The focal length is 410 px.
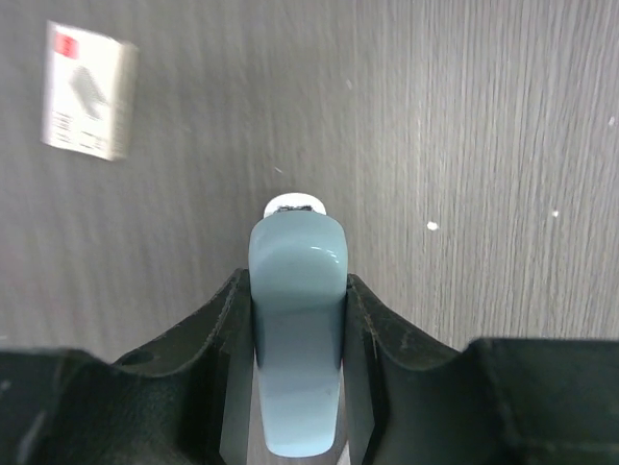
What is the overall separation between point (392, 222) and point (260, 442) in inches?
6.18

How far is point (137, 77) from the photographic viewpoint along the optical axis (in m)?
0.196

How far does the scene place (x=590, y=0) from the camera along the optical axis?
0.595 ft

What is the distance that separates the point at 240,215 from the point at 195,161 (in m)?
0.035

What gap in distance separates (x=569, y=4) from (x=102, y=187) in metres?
0.239

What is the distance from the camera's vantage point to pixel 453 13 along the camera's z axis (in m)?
0.184

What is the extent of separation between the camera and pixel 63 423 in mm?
34

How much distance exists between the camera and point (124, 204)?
0.697 ft

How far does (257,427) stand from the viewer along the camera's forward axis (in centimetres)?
24.7

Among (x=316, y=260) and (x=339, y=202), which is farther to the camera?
(x=339, y=202)

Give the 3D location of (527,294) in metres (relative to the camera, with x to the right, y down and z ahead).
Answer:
(0.117, 0.033, 0.219)

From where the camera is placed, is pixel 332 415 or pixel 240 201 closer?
pixel 332 415

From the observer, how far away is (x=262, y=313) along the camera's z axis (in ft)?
0.390

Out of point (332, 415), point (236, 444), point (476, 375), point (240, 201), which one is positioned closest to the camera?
point (476, 375)

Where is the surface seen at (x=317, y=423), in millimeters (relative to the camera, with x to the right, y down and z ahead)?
(3, 68, 144)

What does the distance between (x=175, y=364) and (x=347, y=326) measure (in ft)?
0.204

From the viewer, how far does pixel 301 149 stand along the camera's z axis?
0.665ft

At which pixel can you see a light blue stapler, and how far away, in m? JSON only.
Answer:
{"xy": [297, 334], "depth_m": 0.123}
